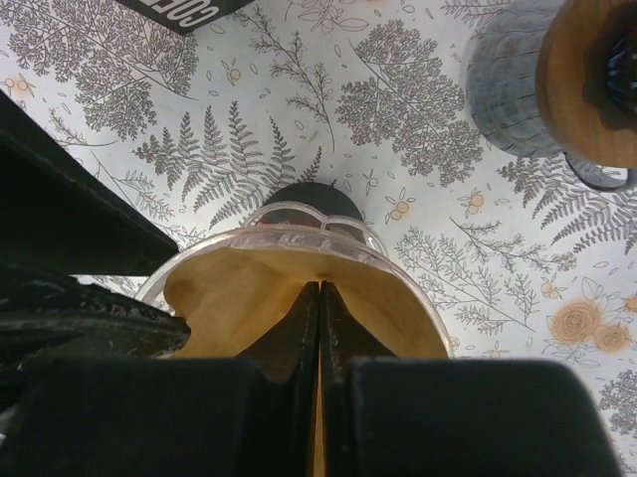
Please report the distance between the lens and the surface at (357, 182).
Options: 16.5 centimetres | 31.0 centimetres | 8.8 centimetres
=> 31.0 centimetres
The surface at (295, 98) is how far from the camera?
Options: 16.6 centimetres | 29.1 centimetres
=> 29.1 centimetres
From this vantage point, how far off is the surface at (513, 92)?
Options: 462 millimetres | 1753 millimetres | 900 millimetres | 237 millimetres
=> 237 millimetres
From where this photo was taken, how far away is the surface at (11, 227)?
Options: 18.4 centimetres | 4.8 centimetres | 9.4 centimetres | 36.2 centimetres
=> 9.4 centimetres
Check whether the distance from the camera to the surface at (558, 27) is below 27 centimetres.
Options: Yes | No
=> Yes
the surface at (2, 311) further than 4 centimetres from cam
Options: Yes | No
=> Yes
